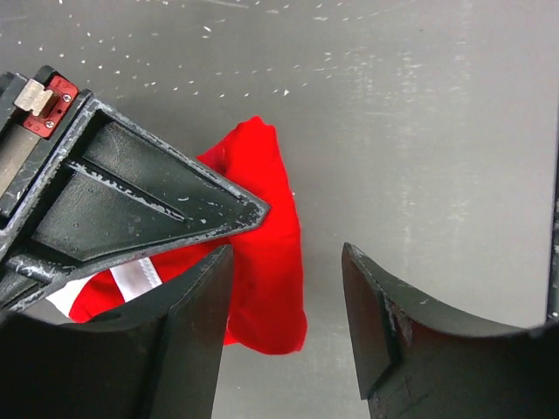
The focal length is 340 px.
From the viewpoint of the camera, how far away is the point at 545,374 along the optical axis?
0.035 metres

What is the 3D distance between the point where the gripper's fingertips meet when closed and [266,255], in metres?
0.014

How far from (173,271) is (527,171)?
187 mm

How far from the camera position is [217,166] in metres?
0.164

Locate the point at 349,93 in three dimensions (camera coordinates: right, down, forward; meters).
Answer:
(0.035, -0.061, 0.180)

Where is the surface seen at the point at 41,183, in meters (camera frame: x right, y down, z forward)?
(-0.079, -0.009, 0.110)

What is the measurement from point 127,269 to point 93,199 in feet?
0.198

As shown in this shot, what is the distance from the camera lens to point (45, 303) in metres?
0.229

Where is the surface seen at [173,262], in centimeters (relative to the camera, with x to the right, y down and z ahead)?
(-5.8, 2.7, 17.8)

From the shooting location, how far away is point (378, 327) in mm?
87

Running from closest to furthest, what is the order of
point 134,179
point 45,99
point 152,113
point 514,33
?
point 45,99, point 134,179, point 514,33, point 152,113

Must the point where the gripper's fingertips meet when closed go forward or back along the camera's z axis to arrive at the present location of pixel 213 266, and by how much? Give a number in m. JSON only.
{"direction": "back", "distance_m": 0.035}

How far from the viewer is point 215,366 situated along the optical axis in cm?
11.3

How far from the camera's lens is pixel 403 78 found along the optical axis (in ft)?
0.571

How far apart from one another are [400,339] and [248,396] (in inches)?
6.77

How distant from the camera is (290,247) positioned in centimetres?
16.4

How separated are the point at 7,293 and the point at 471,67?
0.722 ft

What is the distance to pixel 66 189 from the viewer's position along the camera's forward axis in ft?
0.404

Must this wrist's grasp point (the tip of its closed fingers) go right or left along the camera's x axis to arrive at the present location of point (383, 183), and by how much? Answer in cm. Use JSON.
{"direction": "right", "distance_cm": 5.2}

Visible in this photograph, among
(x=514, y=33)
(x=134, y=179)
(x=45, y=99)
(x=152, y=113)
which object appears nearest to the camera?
(x=45, y=99)

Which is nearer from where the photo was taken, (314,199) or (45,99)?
(45,99)

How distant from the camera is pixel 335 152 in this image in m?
0.184

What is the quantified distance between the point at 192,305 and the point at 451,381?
0.060 metres

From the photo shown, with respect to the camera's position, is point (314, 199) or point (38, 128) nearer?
point (38, 128)

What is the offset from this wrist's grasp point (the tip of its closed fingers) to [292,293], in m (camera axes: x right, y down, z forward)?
(0.003, 0.020, 0.010)

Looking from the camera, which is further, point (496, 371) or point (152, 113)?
point (152, 113)

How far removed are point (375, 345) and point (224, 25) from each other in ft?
0.584
